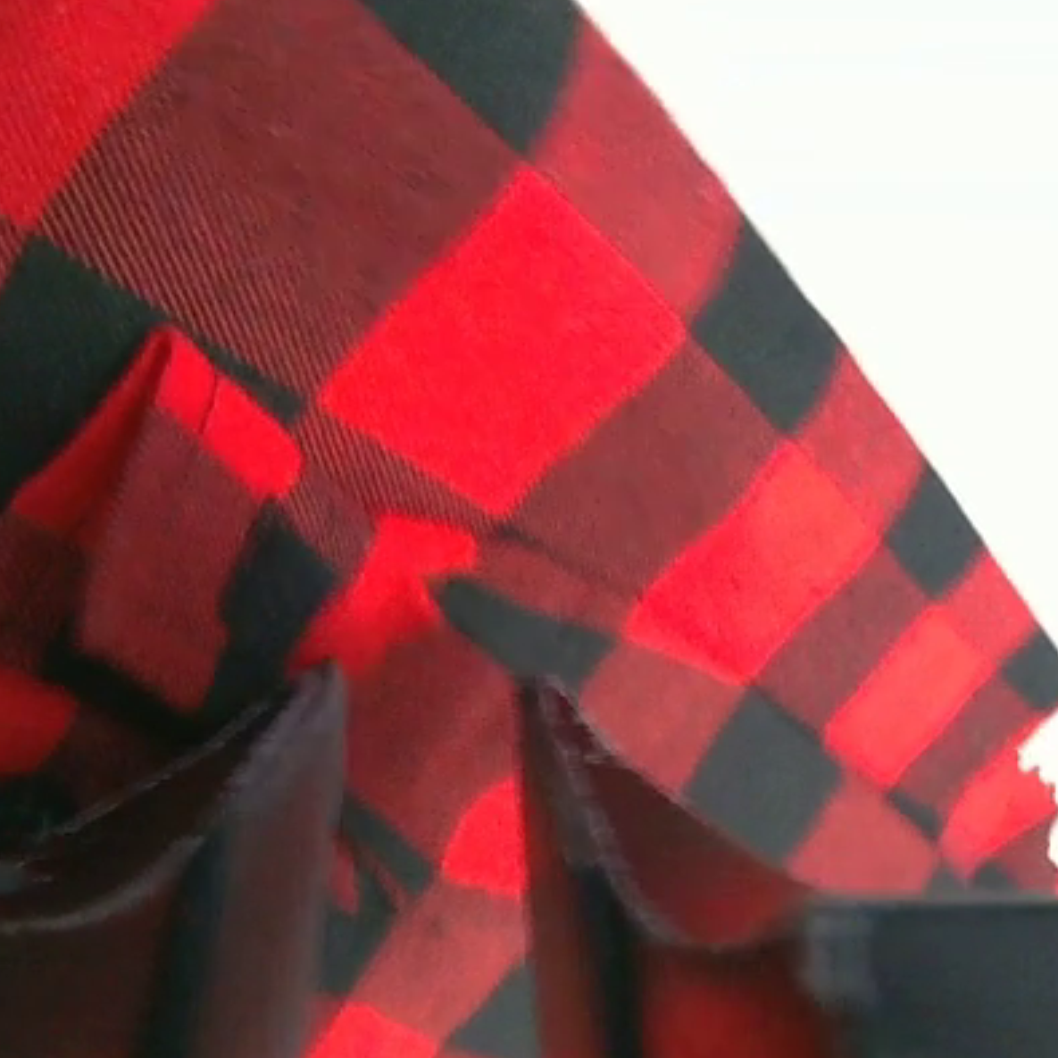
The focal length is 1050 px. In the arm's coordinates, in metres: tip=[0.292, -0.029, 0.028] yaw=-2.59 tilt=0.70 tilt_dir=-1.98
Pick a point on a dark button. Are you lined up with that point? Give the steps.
Dark button: pixel (17, 812)
Going straight down, the gripper lands at: (395, 659)
Offset right in the picture ≈ -0.055 m
Offset up in the picture ≈ 0.000 m
Picture right, in the arm's axes = (cos(yaw), sin(yaw)) = (cos(-2.59), sin(-2.59)) = (-0.852, -0.524)
Picture up, in the arm's axes = (-sin(yaw), cos(yaw)) = (0.524, -0.852)
Move = offset right · picture right + offset up · picture up = -0.055 · (-0.852, -0.524) + 0.000 · (0.524, -0.852) = (0.047, 0.029) m
Target = tip + move = (0.292, -0.029) + (0.047, 0.029) = (0.339, 0.000) m
Length of the move = √(0.047² + 0.029²) = 0.055 m
Lined up (within 0.02 m)? 0.055 ≥ 0.02, so no
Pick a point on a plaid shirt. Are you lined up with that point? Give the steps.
Plaid shirt: pixel (154, 314)
Going straight down, the gripper lands at: (395, 659)
Offset right in the picture ≈ -0.029 m
Offset up in the picture ≈ 0.056 m
Picture right, in the arm's axes = (cos(yaw), sin(yaw)) = (cos(-2.59), sin(-2.59)) = (-0.852, -0.524)
Picture up, in the arm's axes = (-sin(yaw), cos(yaw)) = (0.524, -0.852)
Move = offset right · picture right + offset up · picture up = -0.029 · (-0.852, -0.524) + 0.056 · (0.524, -0.852) = (0.054, -0.033) m
Target = tip + move = (0.292, -0.029) + (0.054, -0.033) = (0.346, -0.062) m
Length of the move = √(0.054² + (-0.033)²) = 0.063 m
Lined up (within 0.02 m)? 0.063 ≥ 0.02, so no
